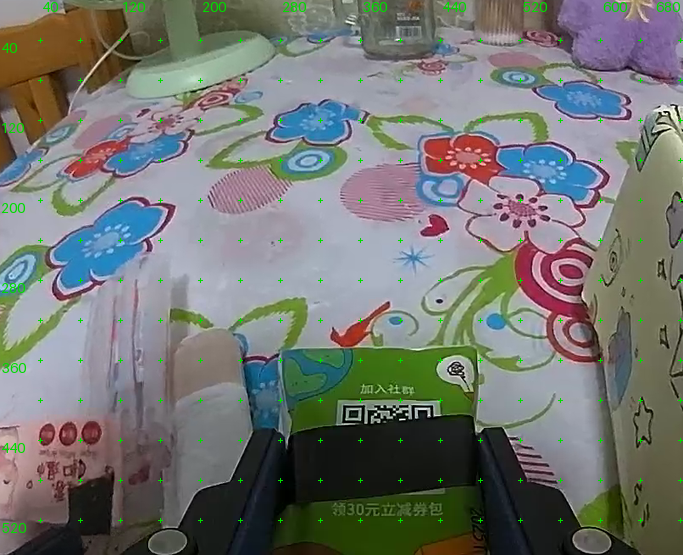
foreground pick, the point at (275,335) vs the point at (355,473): The point at (355,473)
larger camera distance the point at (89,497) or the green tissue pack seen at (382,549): The point at (89,497)
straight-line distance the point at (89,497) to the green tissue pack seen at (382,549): 5.1 inches
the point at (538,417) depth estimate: 6.7 inches
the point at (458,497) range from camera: 3.9 inches
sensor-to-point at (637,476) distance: 4.7 inches
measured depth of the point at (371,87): 16.9 inches
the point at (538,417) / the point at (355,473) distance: 3.7 inches
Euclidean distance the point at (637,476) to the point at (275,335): 5.9 inches
